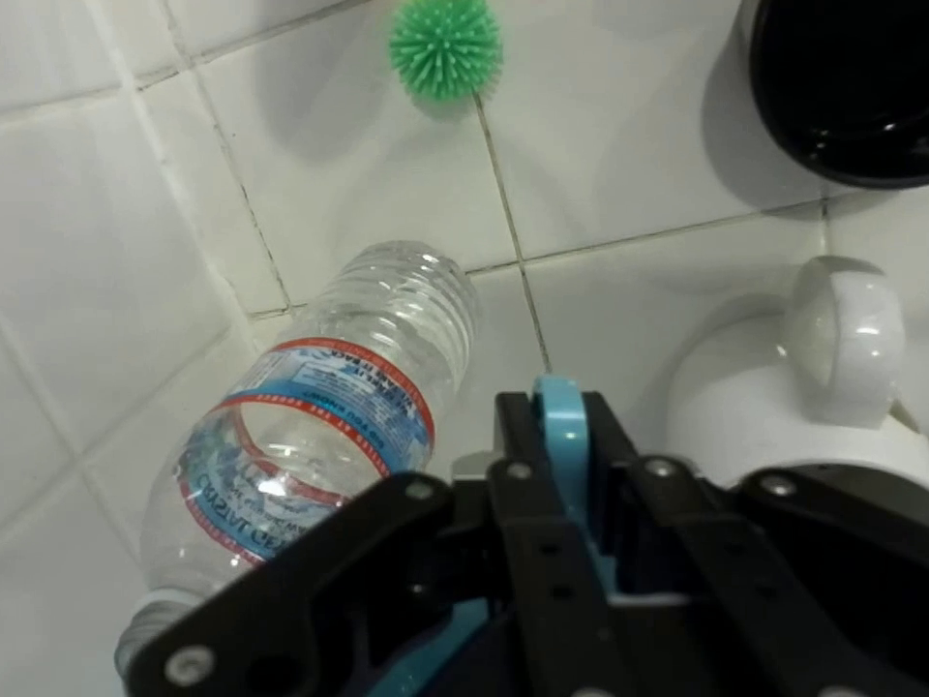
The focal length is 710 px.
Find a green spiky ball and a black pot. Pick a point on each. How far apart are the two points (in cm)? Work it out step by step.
Green spiky ball: pixel (445, 49), depth ≈ 23.7 cm
Black pot: pixel (897, 80), depth ≈ 21.9 cm
Offset across the image ≈ 14.0 cm
Depth offset = 23.7 − 21.9 = 1.8 cm
Distance = √(offset across the image² + depth offset²) = √(14.0² + 1.8²) = 14.1 cm
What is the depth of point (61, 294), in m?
0.257
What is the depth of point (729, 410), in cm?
24.3
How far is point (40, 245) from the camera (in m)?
0.253
